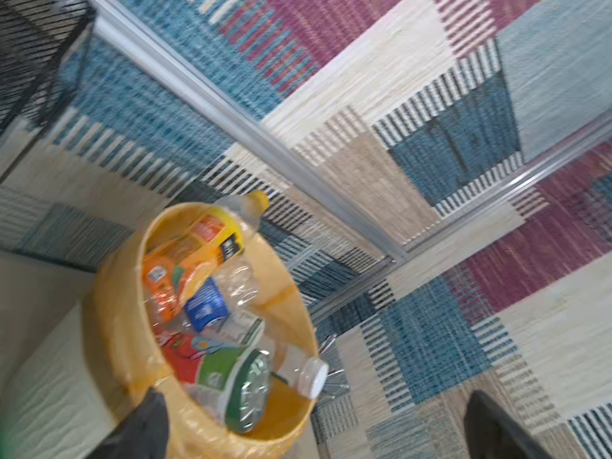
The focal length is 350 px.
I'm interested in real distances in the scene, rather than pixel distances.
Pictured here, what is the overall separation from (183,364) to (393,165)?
1.612ft

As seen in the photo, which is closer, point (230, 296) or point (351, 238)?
point (230, 296)

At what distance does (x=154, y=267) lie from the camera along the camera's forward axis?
33.4 centimetres

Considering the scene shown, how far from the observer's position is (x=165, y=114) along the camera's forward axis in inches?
18.16

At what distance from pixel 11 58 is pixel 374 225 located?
0.616 metres

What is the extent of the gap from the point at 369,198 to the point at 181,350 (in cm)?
49.4

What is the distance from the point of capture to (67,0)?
30.6cm

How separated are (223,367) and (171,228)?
165 millimetres

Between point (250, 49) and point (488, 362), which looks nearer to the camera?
point (250, 49)

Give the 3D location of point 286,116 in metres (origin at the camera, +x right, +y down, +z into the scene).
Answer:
(-0.029, -0.156, 0.506)

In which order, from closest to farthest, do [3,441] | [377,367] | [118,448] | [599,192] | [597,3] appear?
1. [118,448]
2. [3,441]
3. [597,3]
4. [599,192]
5. [377,367]

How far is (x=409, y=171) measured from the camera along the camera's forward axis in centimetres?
67.4

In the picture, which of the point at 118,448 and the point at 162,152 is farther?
the point at 162,152

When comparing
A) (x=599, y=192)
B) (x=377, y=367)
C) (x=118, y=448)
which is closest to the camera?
(x=118, y=448)

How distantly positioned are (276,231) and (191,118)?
0.298 metres

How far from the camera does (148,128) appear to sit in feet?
1.545

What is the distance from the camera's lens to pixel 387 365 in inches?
34.16

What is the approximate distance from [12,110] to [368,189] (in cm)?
54.1

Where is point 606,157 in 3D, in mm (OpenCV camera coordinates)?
(637, -144, 713)

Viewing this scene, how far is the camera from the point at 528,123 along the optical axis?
0.655 m

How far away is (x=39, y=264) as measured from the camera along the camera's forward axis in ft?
1.820

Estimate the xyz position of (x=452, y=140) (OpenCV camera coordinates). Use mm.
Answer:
(275, -156, 636)

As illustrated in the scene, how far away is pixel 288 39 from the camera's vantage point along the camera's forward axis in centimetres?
41.6
